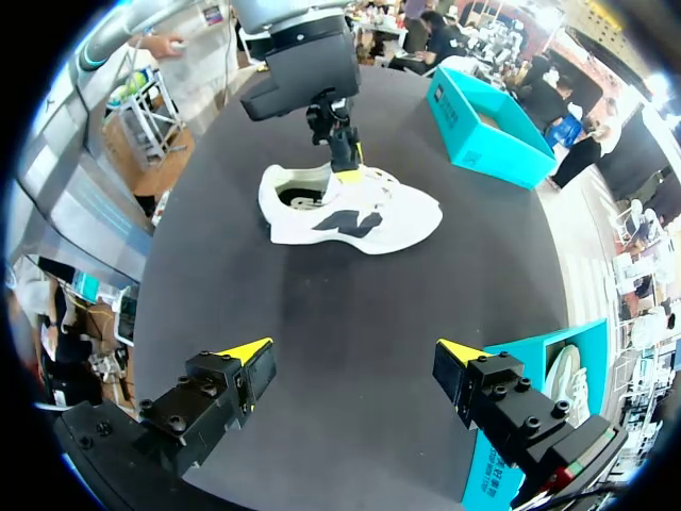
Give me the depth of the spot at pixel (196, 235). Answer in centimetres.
It's about 33.5 centimetres away.

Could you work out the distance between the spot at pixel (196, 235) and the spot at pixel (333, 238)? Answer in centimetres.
25.9 centimetres or so.

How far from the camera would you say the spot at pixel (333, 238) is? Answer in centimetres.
34.9 centimetres or so.

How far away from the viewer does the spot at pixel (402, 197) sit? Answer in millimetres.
Maybe 319 millimetres.

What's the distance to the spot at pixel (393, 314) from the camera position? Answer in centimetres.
It's 33.2 centimetres away.

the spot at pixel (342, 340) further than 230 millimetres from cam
yep

